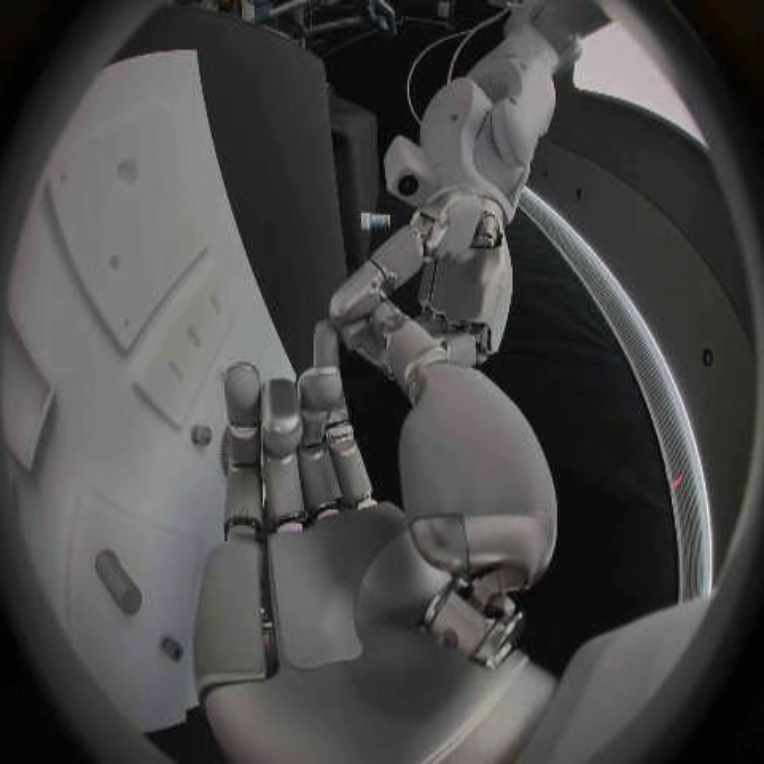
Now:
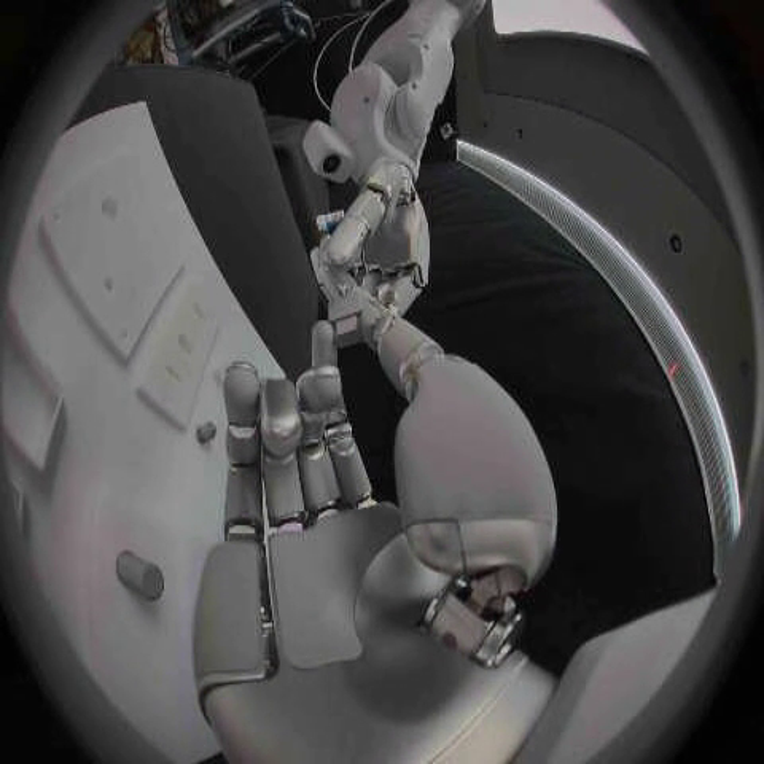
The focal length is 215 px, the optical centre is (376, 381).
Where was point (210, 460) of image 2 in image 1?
[203, 462]
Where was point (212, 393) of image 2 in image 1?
[215, 393]
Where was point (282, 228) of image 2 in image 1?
[324, 221]
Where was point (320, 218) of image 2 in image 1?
[365, 217]
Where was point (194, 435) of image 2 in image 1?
[189, 435]
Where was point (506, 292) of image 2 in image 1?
[533, 351]
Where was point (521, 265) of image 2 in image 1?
[553, 327]
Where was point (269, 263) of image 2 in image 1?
[303, 257]
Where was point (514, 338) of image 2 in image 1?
[531, 401]
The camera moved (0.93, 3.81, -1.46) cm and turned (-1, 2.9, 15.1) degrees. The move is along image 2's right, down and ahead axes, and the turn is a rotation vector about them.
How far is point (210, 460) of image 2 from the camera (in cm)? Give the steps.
In image 1: (203, 462)
Lens distortion: too large to triangulate
Estimated depth ≈ 16.4 cm
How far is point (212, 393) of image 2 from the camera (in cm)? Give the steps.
In image 1: (215, 393)
Lens distortion: too large to triangulate
Estimated depth ≈ 18.4 cm
